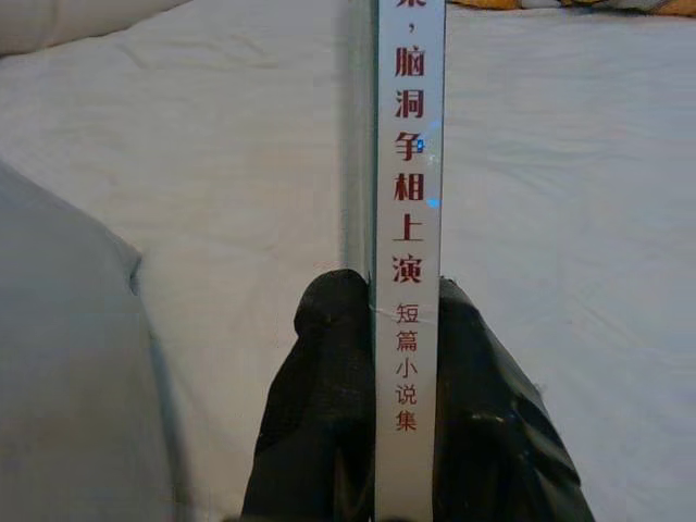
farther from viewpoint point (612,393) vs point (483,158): point (483,158)
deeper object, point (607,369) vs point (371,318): point (607,369)
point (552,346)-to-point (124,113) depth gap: 0.282 m
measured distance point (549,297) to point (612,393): 0.072 m
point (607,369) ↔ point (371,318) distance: 0.249 m
